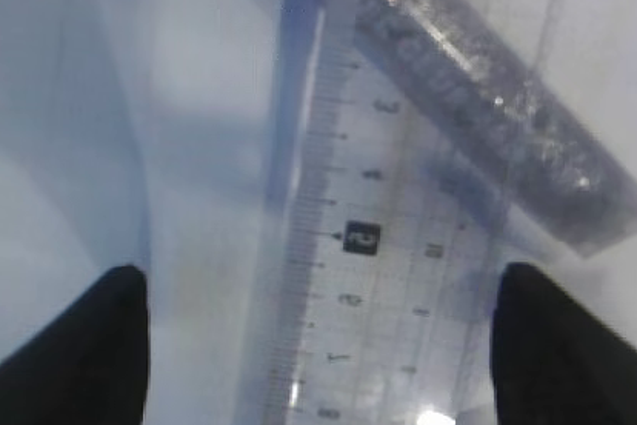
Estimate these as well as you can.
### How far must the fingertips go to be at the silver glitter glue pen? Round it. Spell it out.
Two inches

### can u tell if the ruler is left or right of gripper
Right

